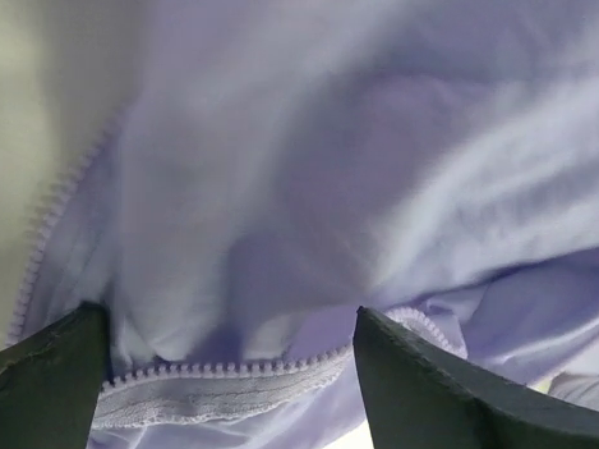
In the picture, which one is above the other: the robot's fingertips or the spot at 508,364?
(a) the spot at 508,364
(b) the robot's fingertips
b

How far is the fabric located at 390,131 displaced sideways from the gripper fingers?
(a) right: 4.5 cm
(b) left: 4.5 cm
a

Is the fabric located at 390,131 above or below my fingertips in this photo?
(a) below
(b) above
b

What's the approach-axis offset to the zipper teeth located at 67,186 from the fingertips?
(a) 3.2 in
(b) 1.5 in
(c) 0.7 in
c

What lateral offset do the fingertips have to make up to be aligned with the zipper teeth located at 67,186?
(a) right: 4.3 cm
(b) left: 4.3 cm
b

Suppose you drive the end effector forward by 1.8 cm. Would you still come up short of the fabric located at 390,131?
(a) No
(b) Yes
b

